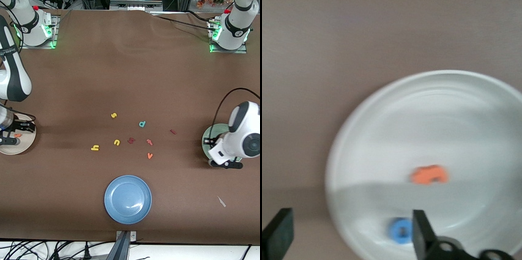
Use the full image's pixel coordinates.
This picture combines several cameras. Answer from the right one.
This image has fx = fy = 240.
In the plane at right angles to the fingers, the tool must move to align with the beige plate at (478, 106) by 4.2 inches to the right and 3.0 inches up.
The picture puts the beige plate at (478, 106) at a depth of 8.2 inches.
